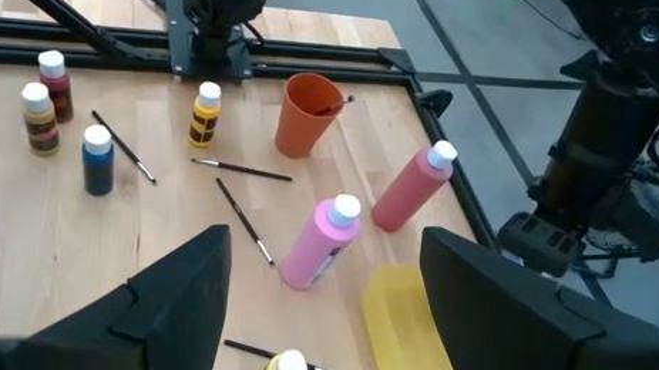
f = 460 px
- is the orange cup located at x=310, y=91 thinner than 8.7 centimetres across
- Yes.
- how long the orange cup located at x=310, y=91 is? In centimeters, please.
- About 11.9 centimetres.
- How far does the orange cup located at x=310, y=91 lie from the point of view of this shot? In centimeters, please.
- About 65.1 centimetres.
